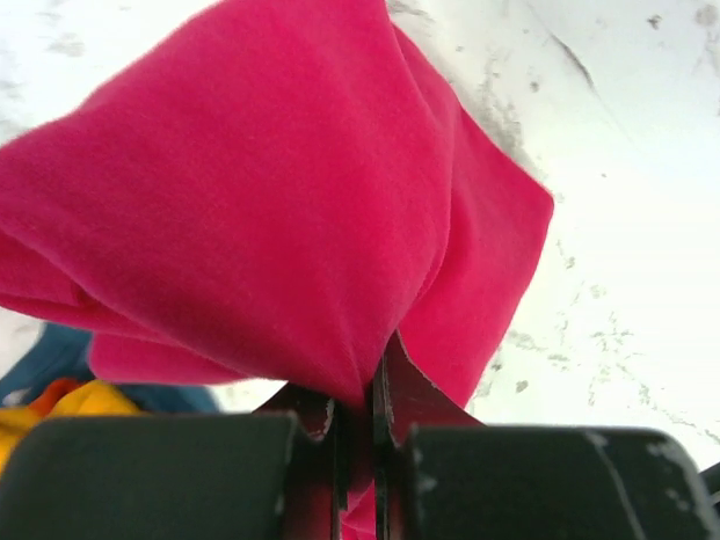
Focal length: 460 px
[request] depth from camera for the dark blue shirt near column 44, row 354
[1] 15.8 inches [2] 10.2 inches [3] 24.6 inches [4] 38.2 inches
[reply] [1]
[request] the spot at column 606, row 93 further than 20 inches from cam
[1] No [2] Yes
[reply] [1]
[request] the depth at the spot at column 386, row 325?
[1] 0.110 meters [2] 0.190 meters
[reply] [1]
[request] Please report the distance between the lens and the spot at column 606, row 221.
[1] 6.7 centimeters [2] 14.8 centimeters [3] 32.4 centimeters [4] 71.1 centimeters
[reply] [3]
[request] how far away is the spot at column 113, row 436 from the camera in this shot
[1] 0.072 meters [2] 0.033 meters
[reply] [2]
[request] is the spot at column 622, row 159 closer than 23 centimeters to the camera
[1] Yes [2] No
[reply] [2]
